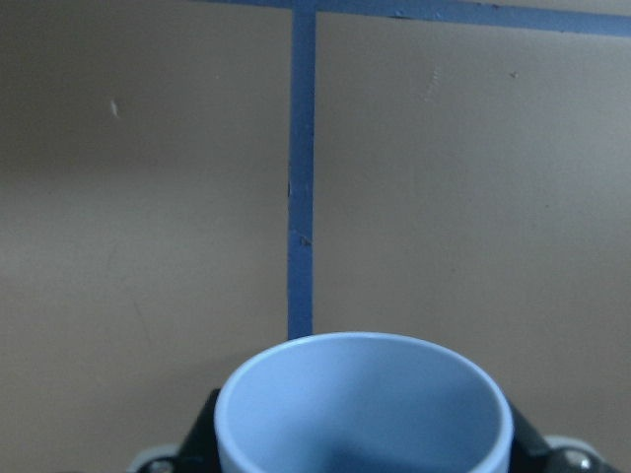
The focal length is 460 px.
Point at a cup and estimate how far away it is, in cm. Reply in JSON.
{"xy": [345, 401], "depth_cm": 15.3}
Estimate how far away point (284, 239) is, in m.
0.18
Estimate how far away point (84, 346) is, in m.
0.17
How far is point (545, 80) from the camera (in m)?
0.20
